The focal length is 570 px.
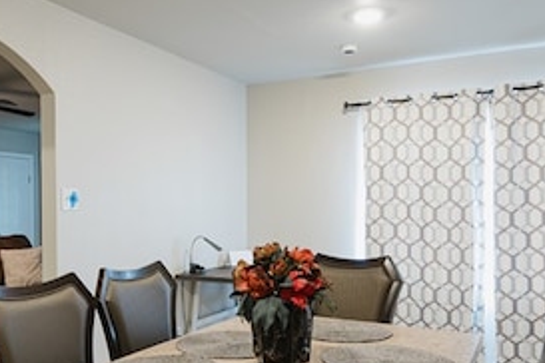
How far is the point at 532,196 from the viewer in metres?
4.19

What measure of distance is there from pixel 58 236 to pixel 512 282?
10.2 ft

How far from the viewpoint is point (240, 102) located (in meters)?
5.19

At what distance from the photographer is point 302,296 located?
1551mm

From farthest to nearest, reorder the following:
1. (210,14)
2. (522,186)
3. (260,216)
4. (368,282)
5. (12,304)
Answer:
(260,216) > (522,186) > (210,14) > (368,282) > (12,304)

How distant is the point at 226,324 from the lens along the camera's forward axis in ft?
7.67

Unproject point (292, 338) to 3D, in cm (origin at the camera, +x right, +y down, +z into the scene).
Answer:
(5, 44, 156)

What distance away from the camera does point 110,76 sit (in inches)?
139

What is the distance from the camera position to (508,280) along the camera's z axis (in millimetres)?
4175

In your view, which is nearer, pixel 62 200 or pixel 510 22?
pixel 62 200

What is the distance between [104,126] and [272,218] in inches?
80.3

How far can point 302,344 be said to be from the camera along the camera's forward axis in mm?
1588

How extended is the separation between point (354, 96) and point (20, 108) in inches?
124

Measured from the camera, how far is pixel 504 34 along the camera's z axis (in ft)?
13.3

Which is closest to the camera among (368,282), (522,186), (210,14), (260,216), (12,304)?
(12,304)

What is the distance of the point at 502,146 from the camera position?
14.0 feet

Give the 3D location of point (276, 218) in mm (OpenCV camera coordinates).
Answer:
(15, 346, 5067)

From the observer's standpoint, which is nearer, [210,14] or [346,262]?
[346,262]

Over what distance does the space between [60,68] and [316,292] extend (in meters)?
2.23

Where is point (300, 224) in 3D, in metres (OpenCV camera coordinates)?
(0.22, 0.39, 4.96)

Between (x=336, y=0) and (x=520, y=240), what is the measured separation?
2.14 m

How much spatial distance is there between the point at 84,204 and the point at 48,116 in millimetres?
531
